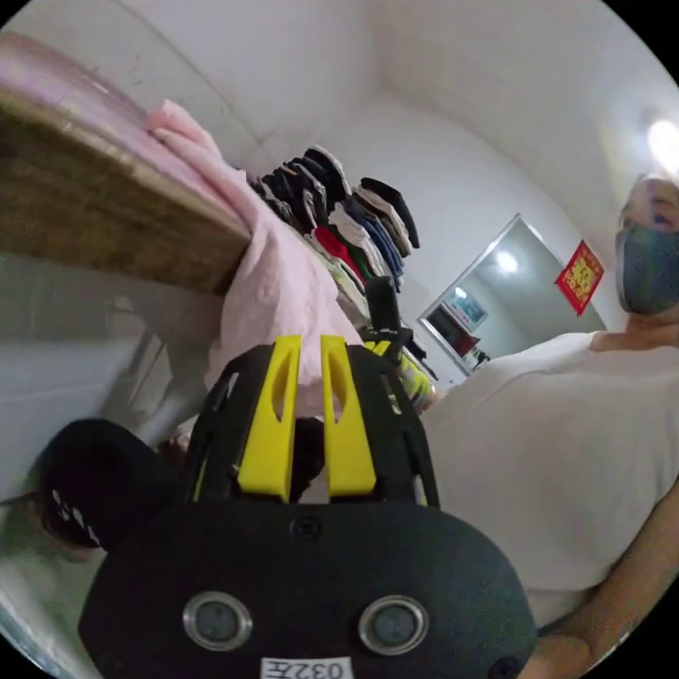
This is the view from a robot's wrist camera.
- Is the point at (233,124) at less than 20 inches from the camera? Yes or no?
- no
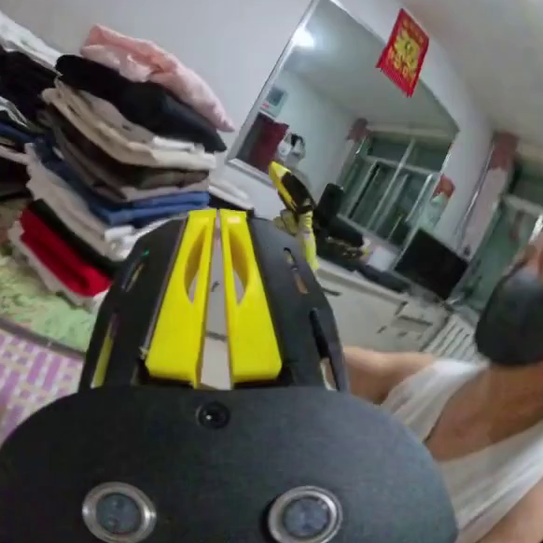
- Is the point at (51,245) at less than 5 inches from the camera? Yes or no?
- no
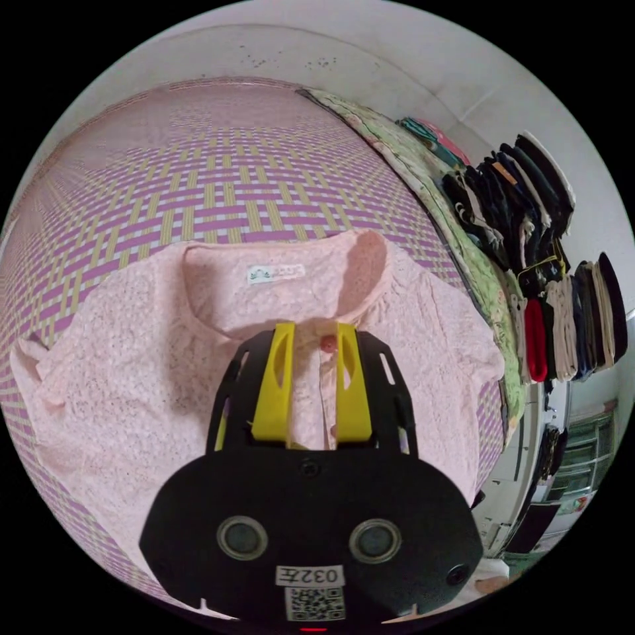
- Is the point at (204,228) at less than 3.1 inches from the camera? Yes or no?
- no
